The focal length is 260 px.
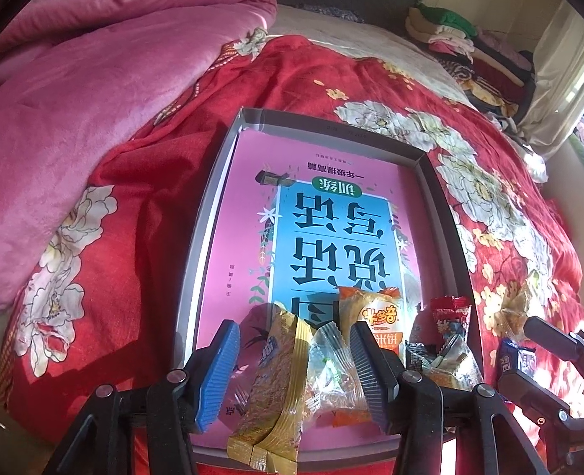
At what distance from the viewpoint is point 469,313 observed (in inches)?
6.79

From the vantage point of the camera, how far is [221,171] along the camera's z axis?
0.689 feet

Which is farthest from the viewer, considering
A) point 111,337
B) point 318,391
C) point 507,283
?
point 507,283

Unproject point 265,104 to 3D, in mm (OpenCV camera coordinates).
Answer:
(-34, -173, 302)

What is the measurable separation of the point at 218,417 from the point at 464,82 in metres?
1.79

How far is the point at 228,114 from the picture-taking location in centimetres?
26.8

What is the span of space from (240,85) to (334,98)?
14.0 centimetres

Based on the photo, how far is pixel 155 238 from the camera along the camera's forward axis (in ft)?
0.63

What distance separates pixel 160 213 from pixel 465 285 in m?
0.28

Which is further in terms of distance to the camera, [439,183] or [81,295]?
[439,183]

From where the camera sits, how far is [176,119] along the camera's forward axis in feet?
0.84

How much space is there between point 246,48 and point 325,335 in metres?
0.51

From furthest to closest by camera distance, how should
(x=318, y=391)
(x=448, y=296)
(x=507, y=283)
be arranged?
(x=507, y=283) > (x=448, y=296) > (x=318, y=391)

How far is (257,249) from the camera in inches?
7.74

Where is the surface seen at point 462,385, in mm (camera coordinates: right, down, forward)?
(109, 92, 117)

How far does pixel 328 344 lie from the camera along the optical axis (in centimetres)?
14.4

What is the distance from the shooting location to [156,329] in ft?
0.51

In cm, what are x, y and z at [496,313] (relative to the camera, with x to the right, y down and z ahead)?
(22.0, 7.6, 20.5)

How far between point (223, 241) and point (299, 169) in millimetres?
106

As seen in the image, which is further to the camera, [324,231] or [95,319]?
[324,231]

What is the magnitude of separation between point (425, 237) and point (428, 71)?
0.89 m

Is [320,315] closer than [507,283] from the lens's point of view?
Yes

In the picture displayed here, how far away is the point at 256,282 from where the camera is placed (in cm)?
18.3
